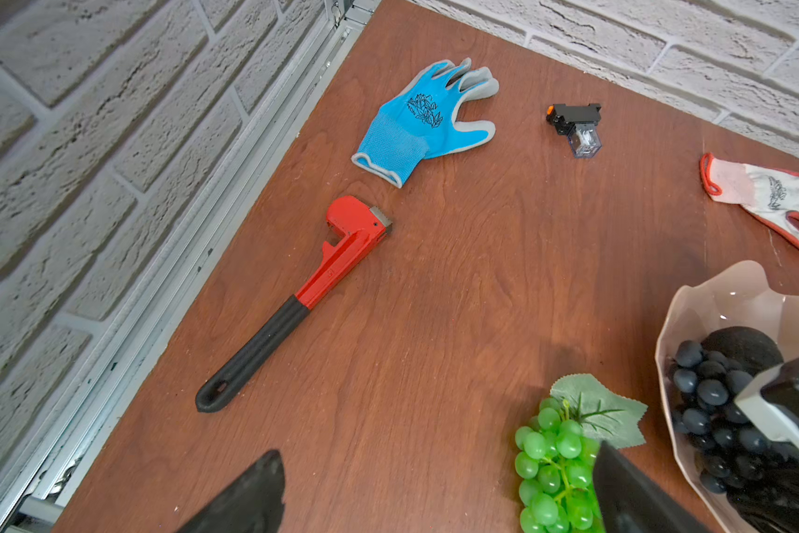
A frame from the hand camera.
Distance of the leaf at column 609, row 414 from the gripper fingertips? Round it. Spell it out.
Answer: Twenty-three centimetres.
Does the ray from the fingers go within 4 centimetres of the red pipe wrench at column 360, row 221?
Answer: No.
If the end effector travels 20 centimetres straight along where it's pointed, does it stop short of the red pipe wrench at column 360, row 221?
Answer: Yes.
